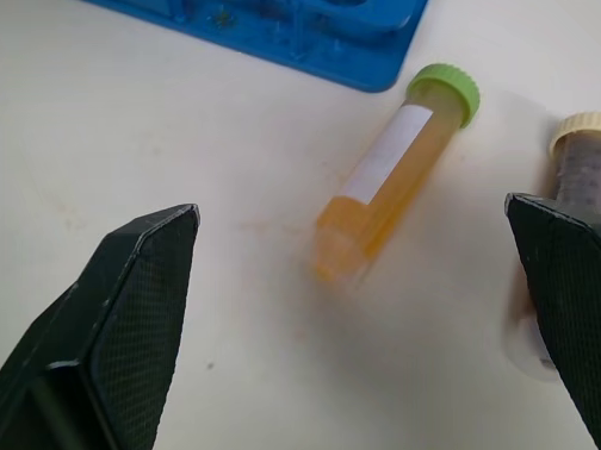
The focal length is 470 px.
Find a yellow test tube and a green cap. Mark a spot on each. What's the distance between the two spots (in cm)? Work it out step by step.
Yellow test tube: at (358, 220), depth ≈ 18.5 cm
Green cap: at (448, 75), depth ≈ 22.1 cm
Offset across the image ≈ 8.0 cm
Depth offset = 22.1 − 18.5 = 3.6 cm
Total distance = √(offset across the image² + depth offset²) = √(8.0² + 3.6²) = 8.8 cm
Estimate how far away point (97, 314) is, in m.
0.060
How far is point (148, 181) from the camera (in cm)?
21.8
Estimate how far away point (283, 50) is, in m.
0.254
